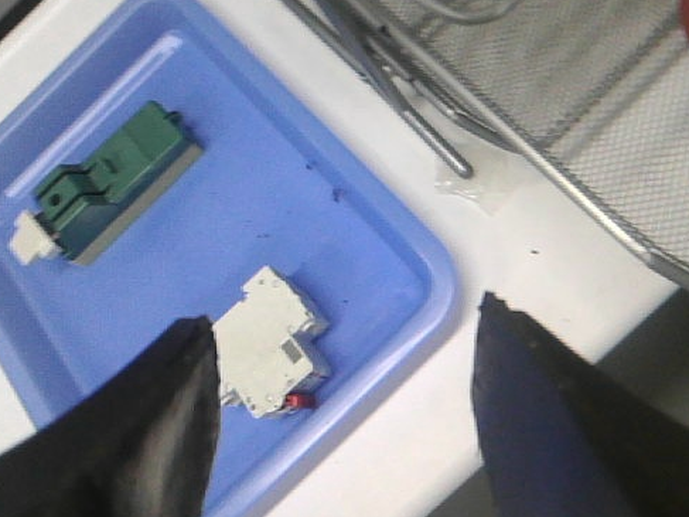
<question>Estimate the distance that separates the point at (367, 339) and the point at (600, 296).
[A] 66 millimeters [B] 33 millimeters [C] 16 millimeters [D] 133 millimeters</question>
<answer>[D] 133 millimeters</answer>
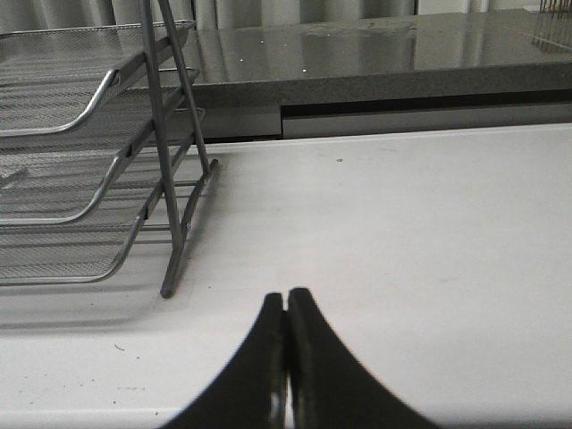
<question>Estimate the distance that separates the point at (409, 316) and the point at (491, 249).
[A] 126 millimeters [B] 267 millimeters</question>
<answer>[A] 126 millimeters</answer>
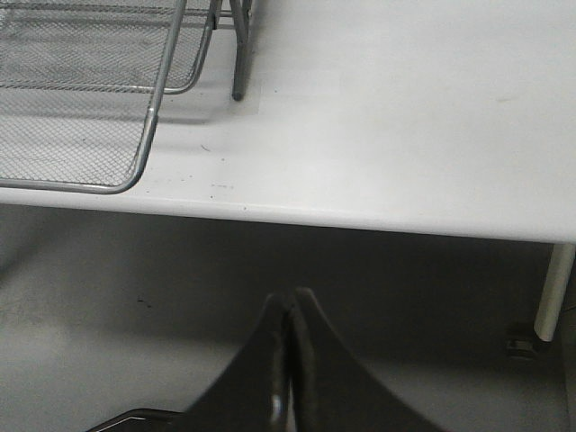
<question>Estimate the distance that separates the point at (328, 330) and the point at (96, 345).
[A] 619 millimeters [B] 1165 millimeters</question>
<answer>[B] 1165 millimeters</answer>
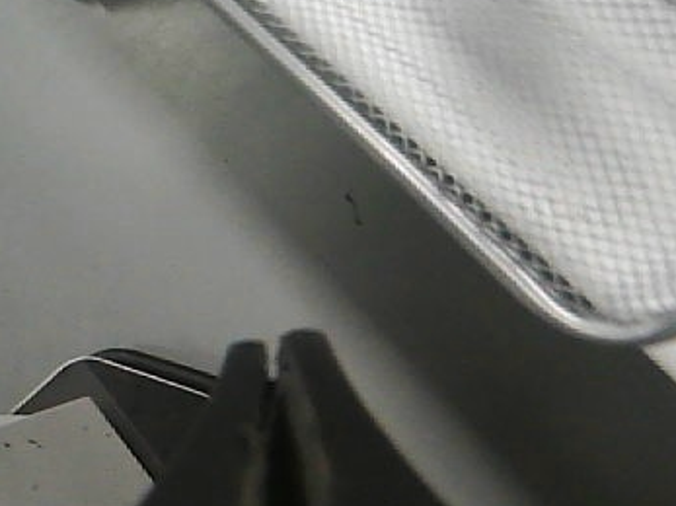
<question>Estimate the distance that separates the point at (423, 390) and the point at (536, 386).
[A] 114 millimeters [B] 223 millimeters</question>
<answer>[A] 114 millimeters</answer>
